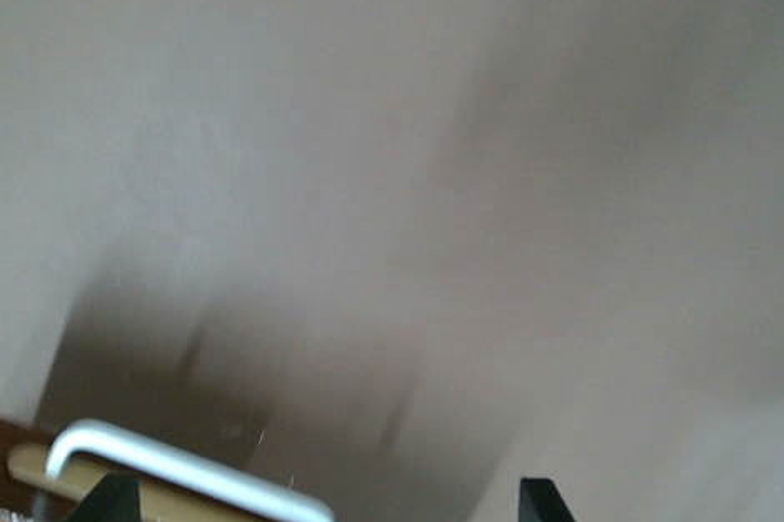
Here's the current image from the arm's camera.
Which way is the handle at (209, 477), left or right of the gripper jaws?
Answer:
left
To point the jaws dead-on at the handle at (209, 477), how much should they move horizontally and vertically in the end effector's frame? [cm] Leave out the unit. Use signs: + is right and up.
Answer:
[-8.2, -8.5]
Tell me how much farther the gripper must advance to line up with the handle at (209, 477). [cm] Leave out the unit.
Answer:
19.0
